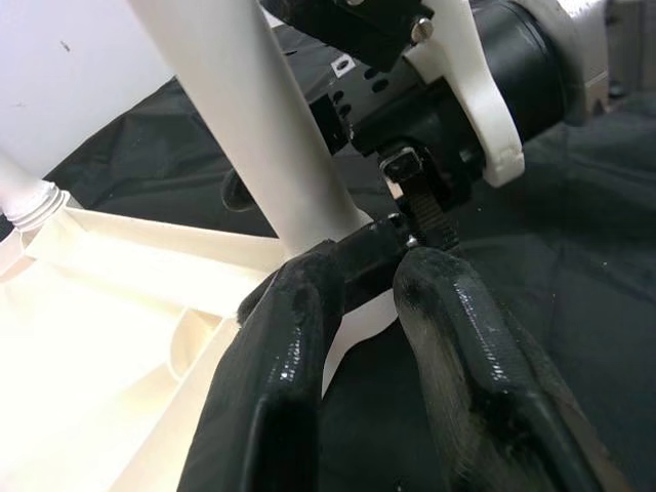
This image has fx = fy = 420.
Q1. Does the gap between the lens and the spot at pixel (x=37, y=357) exceed 110 millimetres?
A1. Yes

Q2. Does the gap between the lens and the spot at pixel (x=372, y=29) exceed 60 millimetres?
A2. Yes

Q3. Does the gap between the lens and the spot at pixel (x=328, y=155) exceed 100 millimetres?
A3. Yes

Q4. Does the gap between the lens and the spot at pixel (x=449, y=73) exceed 200 millimetres?
A4. No

